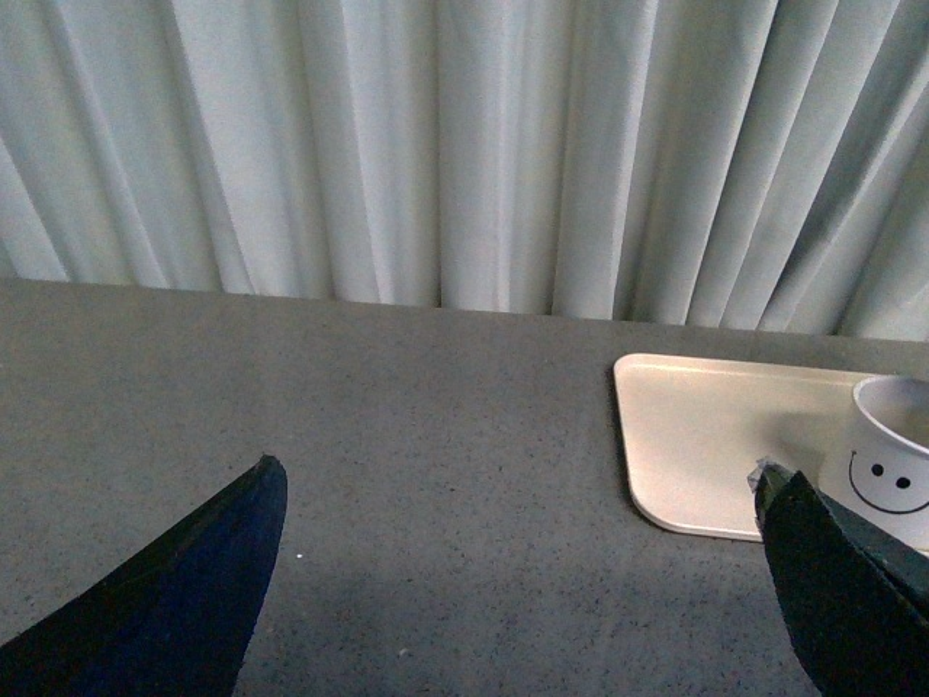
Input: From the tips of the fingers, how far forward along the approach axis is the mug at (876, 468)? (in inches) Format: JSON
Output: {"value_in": 8.1}
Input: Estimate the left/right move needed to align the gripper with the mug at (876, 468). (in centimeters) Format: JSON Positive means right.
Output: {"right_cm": 25.7}
